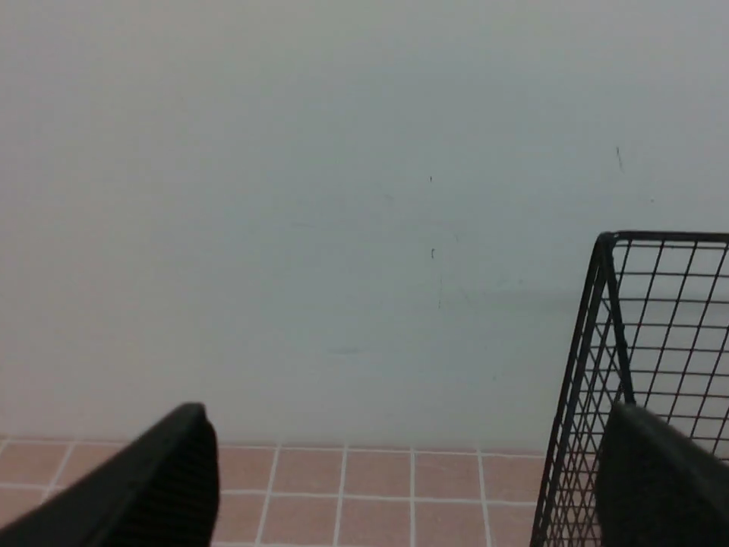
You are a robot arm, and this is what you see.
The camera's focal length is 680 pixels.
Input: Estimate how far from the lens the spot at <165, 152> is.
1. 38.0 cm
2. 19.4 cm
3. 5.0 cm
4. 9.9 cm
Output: 1.
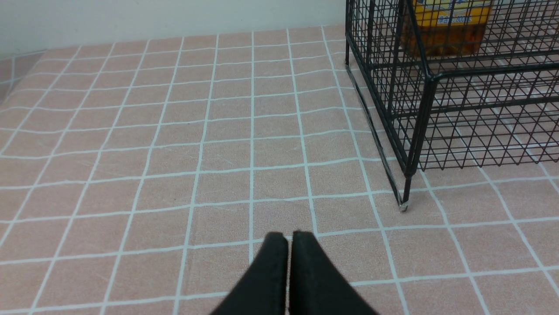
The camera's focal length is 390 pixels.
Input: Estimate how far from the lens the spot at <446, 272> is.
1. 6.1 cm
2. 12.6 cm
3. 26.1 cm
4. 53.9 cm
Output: 3.
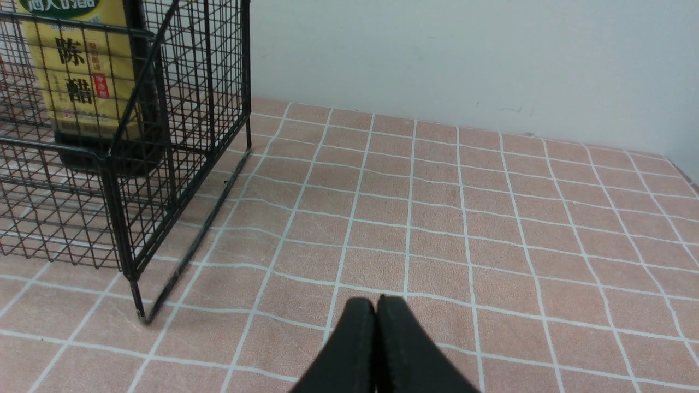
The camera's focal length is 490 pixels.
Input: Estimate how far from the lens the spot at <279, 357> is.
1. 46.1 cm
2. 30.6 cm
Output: 2.
